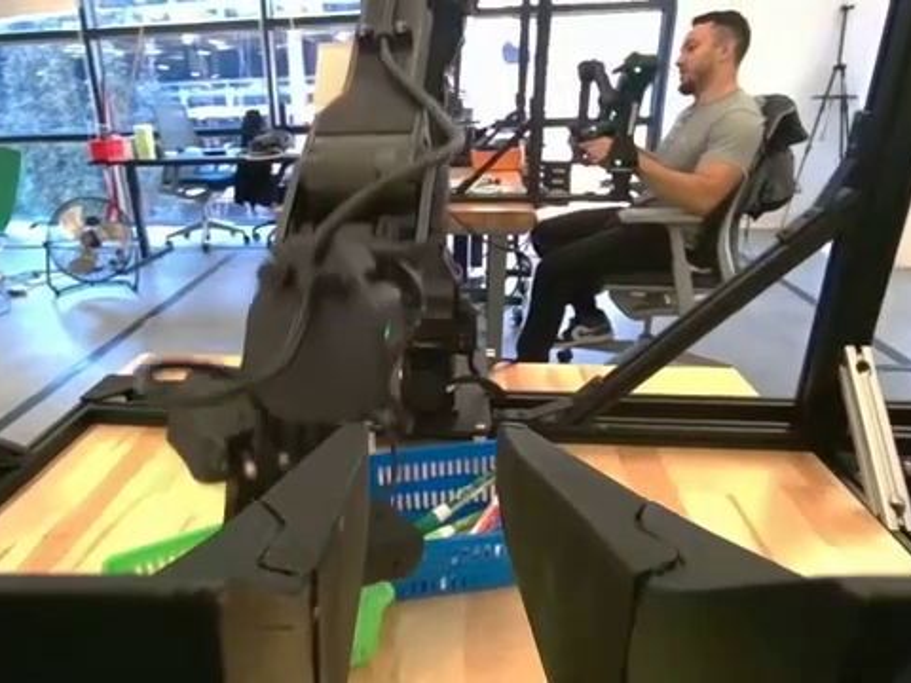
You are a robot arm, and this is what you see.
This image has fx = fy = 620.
Relative to where the gripper currently aims, the green slotted plastic bin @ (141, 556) lies 6.4 inches left and 8.0 inches down.
Moving straight along its axis, the tool tip reaches the level of the green slotted plastic bin after 8.9 inches.
